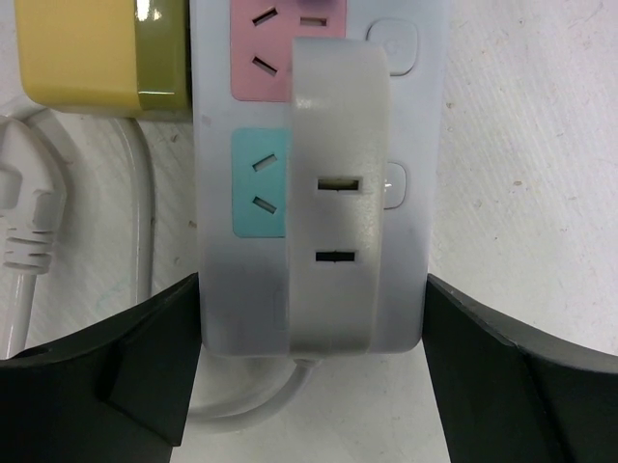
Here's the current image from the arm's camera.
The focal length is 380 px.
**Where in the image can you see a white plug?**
column 338, row 193

